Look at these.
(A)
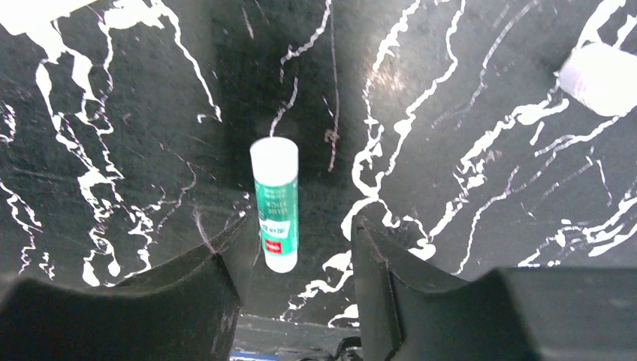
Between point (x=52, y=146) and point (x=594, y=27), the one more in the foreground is point (x=594, y=27).
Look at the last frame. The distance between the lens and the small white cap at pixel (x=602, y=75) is 116 millimetres.
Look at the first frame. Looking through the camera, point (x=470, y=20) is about 118 millimetres away.
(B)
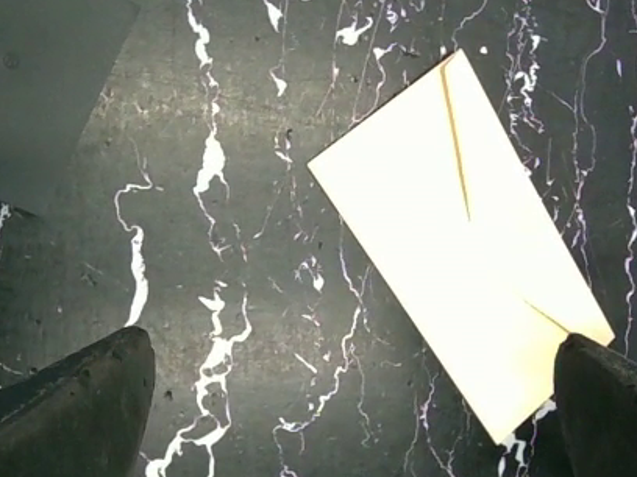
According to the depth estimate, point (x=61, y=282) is 320 millimetres from the camera.
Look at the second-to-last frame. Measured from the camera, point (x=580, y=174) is 167 millimetres away.
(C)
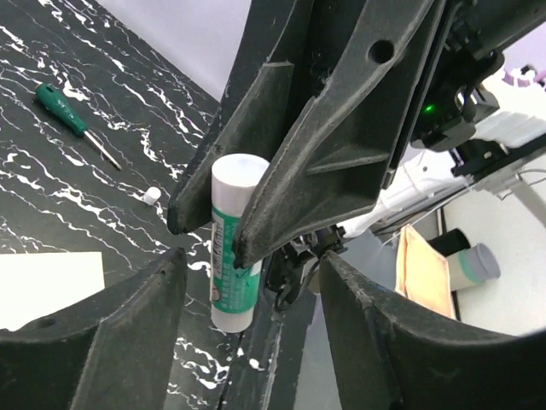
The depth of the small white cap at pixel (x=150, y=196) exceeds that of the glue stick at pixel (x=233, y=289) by 421 millimetres.
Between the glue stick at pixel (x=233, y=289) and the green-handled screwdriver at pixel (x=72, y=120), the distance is 509 millimetres.
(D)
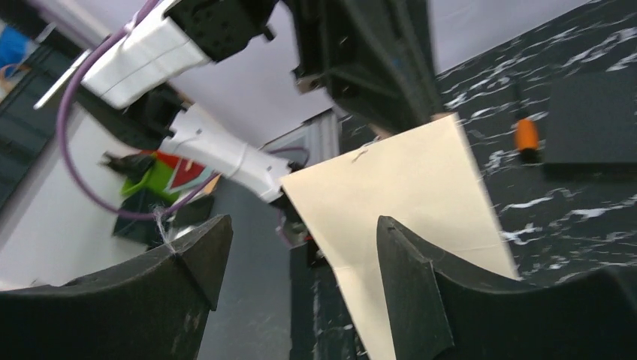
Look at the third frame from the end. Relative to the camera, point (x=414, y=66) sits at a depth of 369 millimetres.
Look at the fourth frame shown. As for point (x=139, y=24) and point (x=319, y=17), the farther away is point (x=139, y=24).
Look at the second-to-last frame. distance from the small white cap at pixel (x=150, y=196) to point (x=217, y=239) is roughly 463 millimetres
